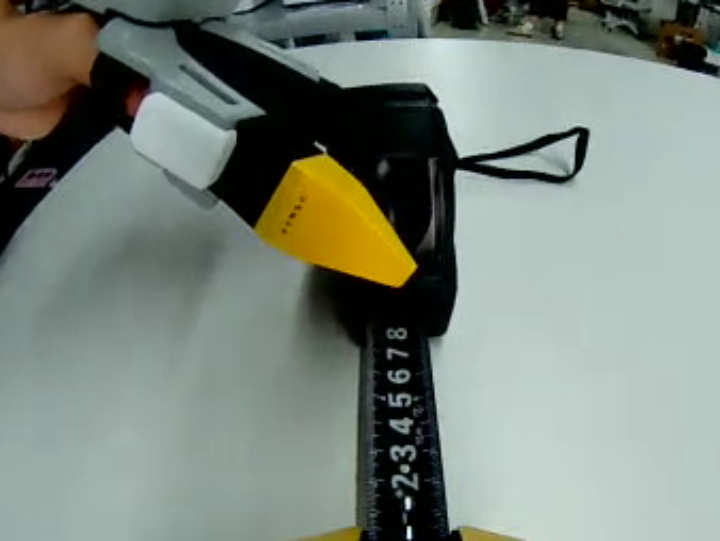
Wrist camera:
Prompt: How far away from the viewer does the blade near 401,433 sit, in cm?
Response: ~12.3 centimetres

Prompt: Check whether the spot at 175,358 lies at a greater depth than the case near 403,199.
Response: yes

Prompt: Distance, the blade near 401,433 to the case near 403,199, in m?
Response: ~0.075 metres

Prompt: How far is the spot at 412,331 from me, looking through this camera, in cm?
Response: ~16.0 centimetres

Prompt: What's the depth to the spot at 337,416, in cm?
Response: ~15.7 centimetres

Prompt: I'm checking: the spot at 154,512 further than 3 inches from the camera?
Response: yes

